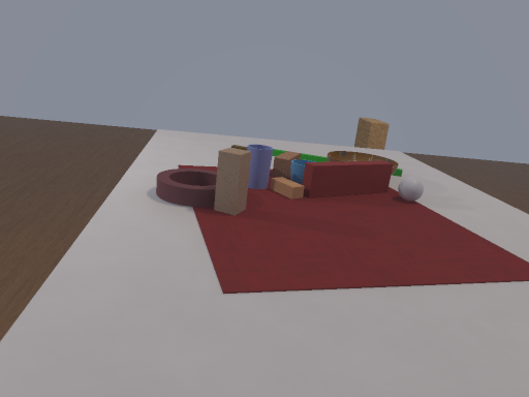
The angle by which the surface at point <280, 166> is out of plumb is 0°.
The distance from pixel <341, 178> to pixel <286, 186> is 0.094 m.
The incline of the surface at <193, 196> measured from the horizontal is 90°.
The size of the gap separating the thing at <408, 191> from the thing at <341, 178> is 0.025 m.
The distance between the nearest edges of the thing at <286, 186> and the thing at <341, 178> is 0.009 m.
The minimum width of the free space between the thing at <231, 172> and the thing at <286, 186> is 0.096 m.
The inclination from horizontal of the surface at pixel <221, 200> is 90°.
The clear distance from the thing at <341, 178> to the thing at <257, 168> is 0.054 m.
